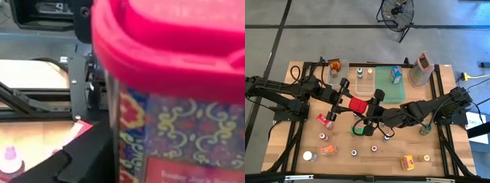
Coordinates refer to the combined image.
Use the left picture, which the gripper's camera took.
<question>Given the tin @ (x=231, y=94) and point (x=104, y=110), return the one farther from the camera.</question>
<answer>Point (x=104, y=110)</answer>
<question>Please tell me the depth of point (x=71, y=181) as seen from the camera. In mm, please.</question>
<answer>62 millimetres</answer>
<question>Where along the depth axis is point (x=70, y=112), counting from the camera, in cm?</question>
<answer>59.5 centimetres</answer>
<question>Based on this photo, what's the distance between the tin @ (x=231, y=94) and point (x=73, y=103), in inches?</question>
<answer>22.6 inches</answer>
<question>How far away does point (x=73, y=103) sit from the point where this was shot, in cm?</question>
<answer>60.4 centimetres</answer>
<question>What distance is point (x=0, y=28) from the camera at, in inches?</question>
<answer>77.1 inches</answer>
